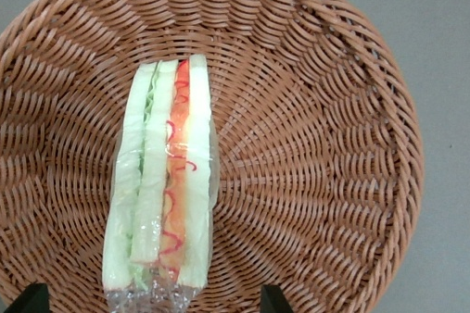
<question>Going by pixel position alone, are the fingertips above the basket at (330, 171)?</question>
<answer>No.</answer>
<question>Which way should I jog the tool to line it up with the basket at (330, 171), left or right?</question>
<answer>To center on the basket at (330, 171), the arm must translate right.</answer>
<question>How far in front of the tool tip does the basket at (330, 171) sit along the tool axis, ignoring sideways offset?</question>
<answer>Looking down the gripper's axis, the fingertips are behind the basket at (330, 171) by 10.9 cm.</answer>
